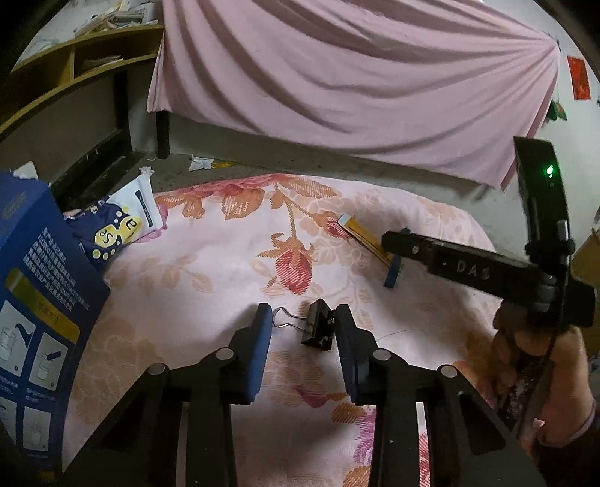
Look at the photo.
Operator: The yellow strip wrapper at (362, 234) is how far from the camera?
Robot: about 18.3 cm
Operator: What distance is the pink sheet at (338, 75) from the camera at?
Robot: about 66.4 cm
Operator: what is distance of the black binder clip at (318, 329) to the camera
Robot: about 10.8 cm
Operator: what is distance of the pink floral cloth at (210, 270) to the camera
Robot: about 12.1 cm
Operator: Please tell me whether pixel (273, 369) or pixel (191, 264) is farther from the camera.
Robot: pixel (191, 264)
Operator: Please report the distance between the lens and the crumpled snack bag at (113, 229).
Robot: about 9.8 cm
